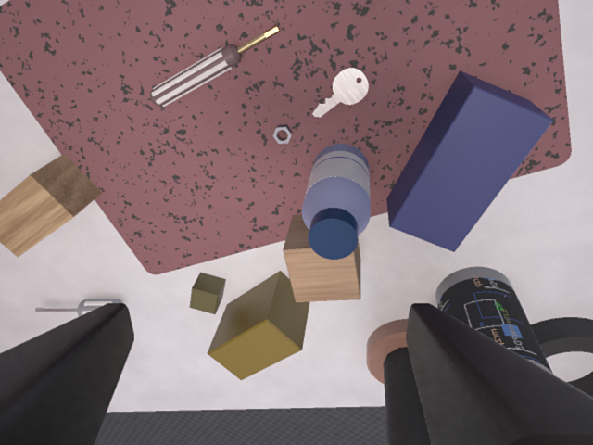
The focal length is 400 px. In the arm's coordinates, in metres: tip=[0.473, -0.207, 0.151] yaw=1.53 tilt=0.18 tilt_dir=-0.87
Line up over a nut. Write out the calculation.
Nut: pixel (279, 137)
Where the gripper would land: (324, 113)
Gap right in the image ≈ -0.034 m
Gap up in the image ≈ -0.019 m
Image right, in the arm's axes = (cos(yaw), sin(yaw)) = (cos(1.53), sin(1.53)) = (0.041, 0.999)
Image up, in the arm's axes = (-sin(yaw), cos(yaw)) = (-0.999, 0.041)
Move = gap right * image right + gap up * image up = -0.034 * (0.041, 0.999) + (-0.019) * (-0.999, 0.041) = (0.018, -0.035) m
Goal = tip + move = (0.473, -0.207) + (0.018, -0.035) = (0.491, -0.242) m
Length of the move = sqrt(0.018^2 + (-0.035)^2) = 0.039 m
Lined up to begin with (within 0.02 m)? 0.039 >= 0.02, so no
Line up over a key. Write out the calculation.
Key: pixel (345, 90)
Where the gripper would land: (324, 113)
Gap right in the image ≈ 0.014 m
Gap up in the image ≈ 0.019 m
Image right, in the arm's axes = (cos(yaw), sin(yaw)) = (cos(1.53), sin(1.53)) = (0.041, 0.999)
Image up, in the arm's axes = (-sin(yaw), cos(yaw)) = (-0.999, 0.041)
Move = gap right * image right + gap up * image up = 0.014 * (0.041, 0.999) + 0.019 * (-0.999, 0.041) = (-0.018, 0.015) m
Goal = tip + move = (0.473, -0.207) + (-0.018, 0.015) = (0.455, -0.192) m
Length of the move = sqrt((-0.018)^2 + 0.015^2) = 0.023 m
Lined up to begin with (within 0.02 m)? 0.023 >= 0.02, so no
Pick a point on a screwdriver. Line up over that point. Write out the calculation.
Screwdriver: pixel (205, 70)
Where the gripper would land: (324, 113)
Gap right in the image ≈ -0.084 m
Gap up in the image ≈ 0.033 m
Image right, in the arm's axes = (cos(yaw), sin(yaw)) = (cos(1.53), sin(1.53)) = (0.041, 0.999)
Image up, in the arm's axes = (-sin(yaw), cos(yaw)) = (-0.999, 0.041)
Move = gap right * image right + gap up * image up = -0.084 * (0.041, 0.999) + 0.033 * (-0.999, 0.041) = (-0.036, -0.083) m
Goal = tip + move = (0.473, -0.207) + (-0.036, -0.083) = (0.437, -0.290) m
Length of the move = sqrt((-0.036)^2 + (-0.083)^2) = 0.090 m
Lined up to begin with (within 0.02 m)? 0.090 >= 0.02, so no
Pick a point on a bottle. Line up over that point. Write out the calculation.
Bottle: pixel (337, 201)
Where the gripper would land: (324, 113)
Gap right in the image ≈ 0.015 m
Gap up in the image ≈ -0.029 m
Image right, in the arm's axes = (cos(yaw), sin(yaw)) = (cos(1.53), sin(1.53)) = (0.041, 0.999)
Image up, in the arm's axes = (-sin(yaw), cos(yaw)) = (-0.999, 0.041)
Move = gap right * image right + gap up * image up = 0.015 * (0.041, 0.999) + (-0.029) * (-0.999, 0.041) = (0.030, 0.014) m
Goal = tip + move = (0.473, -0.207) + (0.030, 0.014) = (0.503, -0.193) m
Length of the move = sqrt(0.030^2 + 0.014^2) = 0.033 m
Lined up to begin with (within 0.02 m)? 0.033 >= 0.02, so no
